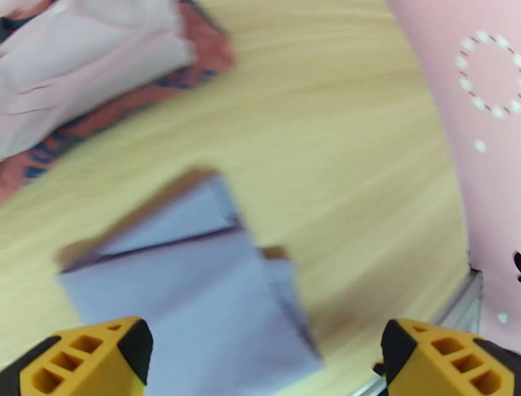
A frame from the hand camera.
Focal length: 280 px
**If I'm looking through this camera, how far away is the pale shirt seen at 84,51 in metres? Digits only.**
0.175

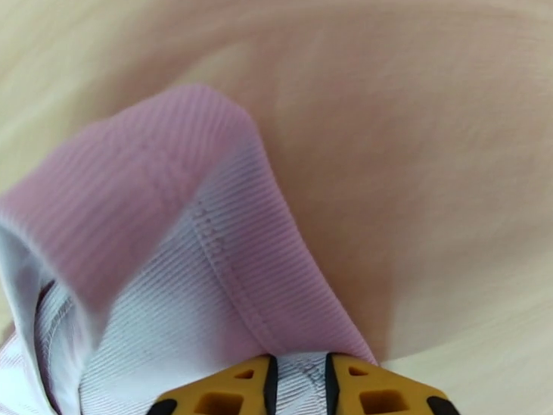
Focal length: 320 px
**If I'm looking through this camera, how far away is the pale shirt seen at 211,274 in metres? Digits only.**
0.080

